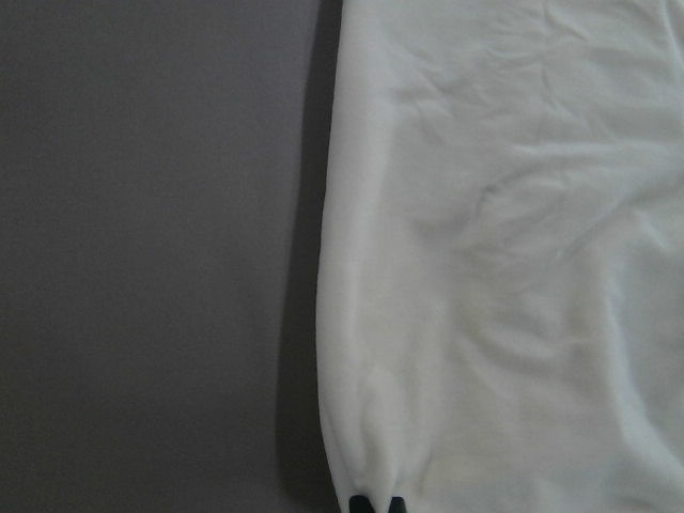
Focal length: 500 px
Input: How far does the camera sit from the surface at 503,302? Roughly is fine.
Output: 19 cm
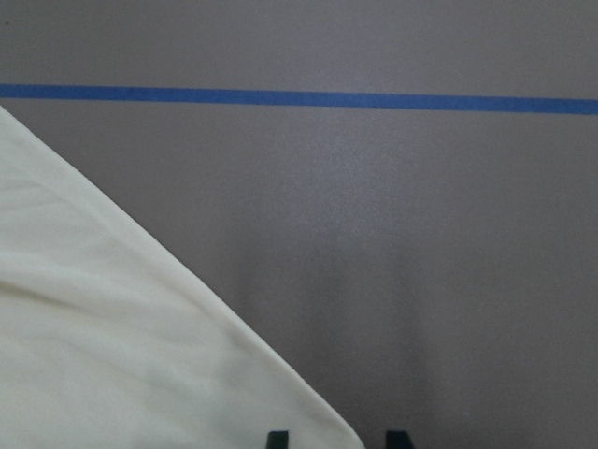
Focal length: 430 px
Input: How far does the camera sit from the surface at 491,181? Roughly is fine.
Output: 21 cm
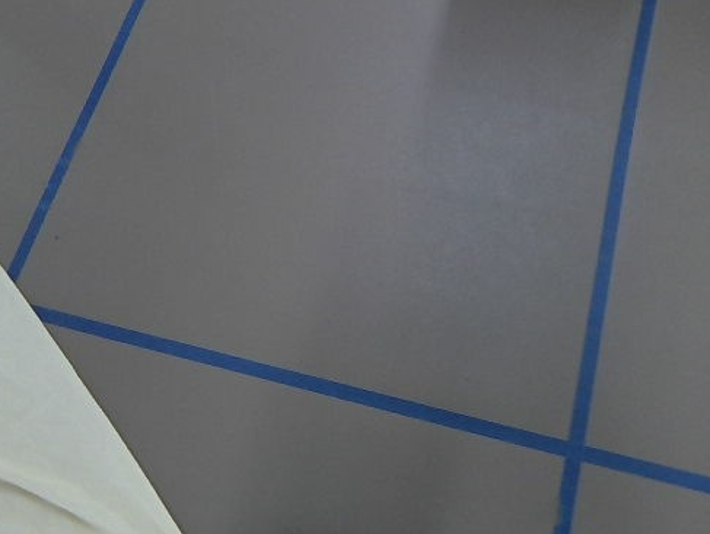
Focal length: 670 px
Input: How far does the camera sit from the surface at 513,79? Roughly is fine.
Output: 51 cm
